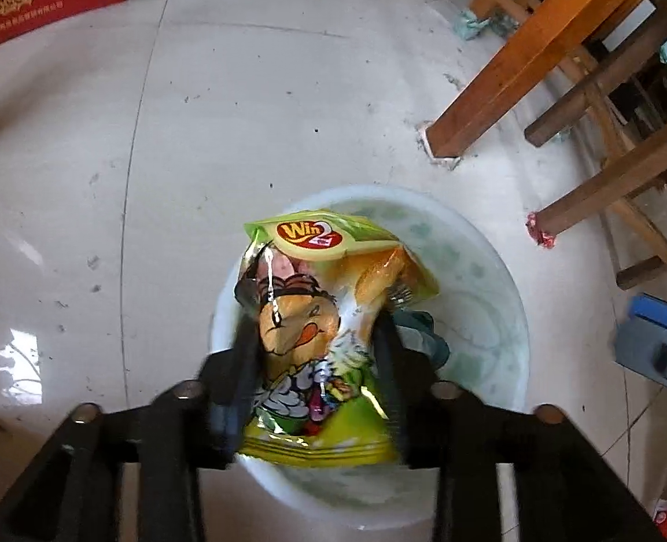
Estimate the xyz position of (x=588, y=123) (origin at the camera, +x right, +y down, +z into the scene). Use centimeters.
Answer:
(73.7, -39.6, 75.4)

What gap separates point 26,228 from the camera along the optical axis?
25.7 centimetres

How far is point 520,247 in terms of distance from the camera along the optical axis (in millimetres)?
472

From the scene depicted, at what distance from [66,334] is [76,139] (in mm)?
215

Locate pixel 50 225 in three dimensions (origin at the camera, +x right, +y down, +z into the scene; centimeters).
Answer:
(-28.2, -3.7, 26.9)

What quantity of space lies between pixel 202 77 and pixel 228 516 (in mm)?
489

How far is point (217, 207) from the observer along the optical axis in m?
0.338

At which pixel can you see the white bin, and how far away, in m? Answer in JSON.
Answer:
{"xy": [505, 290], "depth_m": 0.202}

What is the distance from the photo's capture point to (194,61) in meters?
0.379

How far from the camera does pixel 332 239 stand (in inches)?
3.84

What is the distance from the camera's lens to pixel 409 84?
1.635 feet

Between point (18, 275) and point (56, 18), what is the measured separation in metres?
0.421

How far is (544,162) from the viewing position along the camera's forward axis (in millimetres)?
571

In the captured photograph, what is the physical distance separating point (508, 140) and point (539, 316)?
314 millimetres

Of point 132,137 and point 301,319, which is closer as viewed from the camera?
point 301,319

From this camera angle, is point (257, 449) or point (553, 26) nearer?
point (257, 449)

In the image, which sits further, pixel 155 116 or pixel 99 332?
pixel 155 116

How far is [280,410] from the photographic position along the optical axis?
0.093m
